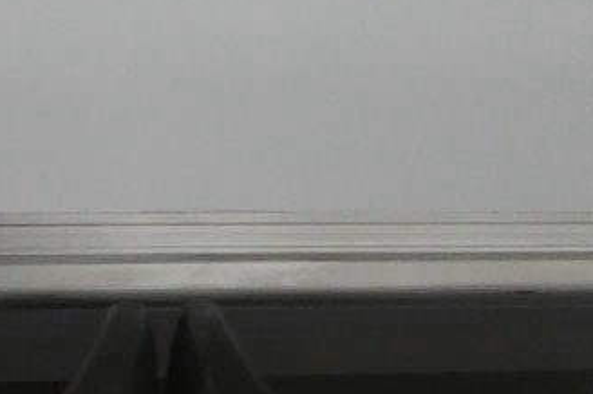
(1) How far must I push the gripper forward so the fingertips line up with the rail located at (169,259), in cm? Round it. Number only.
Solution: 8
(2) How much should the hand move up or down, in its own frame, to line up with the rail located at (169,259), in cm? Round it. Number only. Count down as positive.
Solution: 3
